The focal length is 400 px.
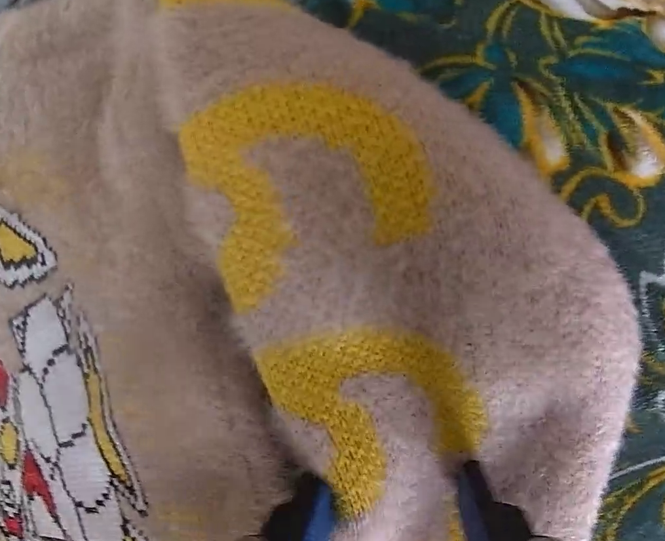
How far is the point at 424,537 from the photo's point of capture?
8.1 cm

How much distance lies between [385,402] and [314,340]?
0.021m

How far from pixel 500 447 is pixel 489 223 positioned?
5.4cm

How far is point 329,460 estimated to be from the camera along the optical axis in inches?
3.34

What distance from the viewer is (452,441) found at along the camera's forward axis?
86mm

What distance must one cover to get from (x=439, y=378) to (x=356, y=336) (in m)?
0.021

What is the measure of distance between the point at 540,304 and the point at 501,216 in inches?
0.87

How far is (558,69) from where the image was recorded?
0.092 metres

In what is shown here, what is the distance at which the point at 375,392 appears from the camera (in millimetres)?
87

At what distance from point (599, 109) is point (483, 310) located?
67 mm

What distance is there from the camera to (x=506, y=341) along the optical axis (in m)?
0.084

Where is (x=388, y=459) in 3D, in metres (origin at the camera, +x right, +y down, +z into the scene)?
(0.012, 0.043, 0.084)

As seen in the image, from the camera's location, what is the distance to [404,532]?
0.267 ft

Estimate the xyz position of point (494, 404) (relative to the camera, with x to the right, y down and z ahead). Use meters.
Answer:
(0.037, 0.030, 0.084)

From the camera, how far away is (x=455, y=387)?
0.086 metres

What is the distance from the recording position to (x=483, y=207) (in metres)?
0.087

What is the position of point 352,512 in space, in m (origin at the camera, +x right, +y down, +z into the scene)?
(0.004, 0.055, 0.081)
